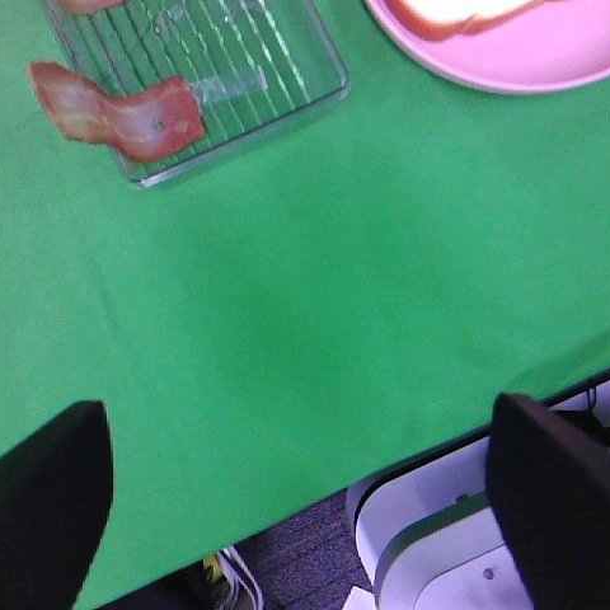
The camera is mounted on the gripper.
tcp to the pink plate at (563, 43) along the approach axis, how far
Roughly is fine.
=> Approximately 12 in.
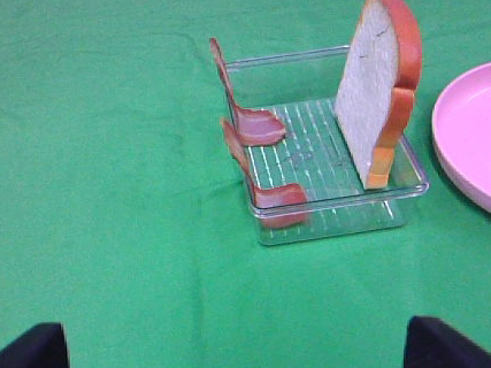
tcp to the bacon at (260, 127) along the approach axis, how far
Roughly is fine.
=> Approximately 17 in.
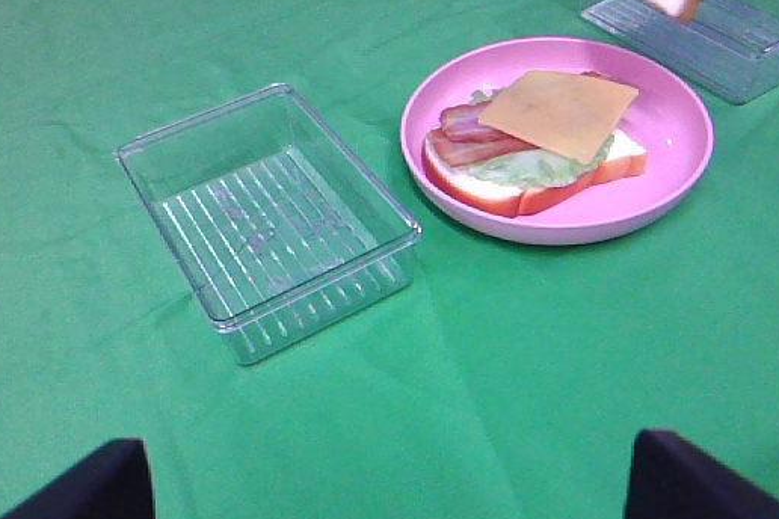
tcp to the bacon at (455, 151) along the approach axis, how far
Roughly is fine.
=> Approximately 16 in.
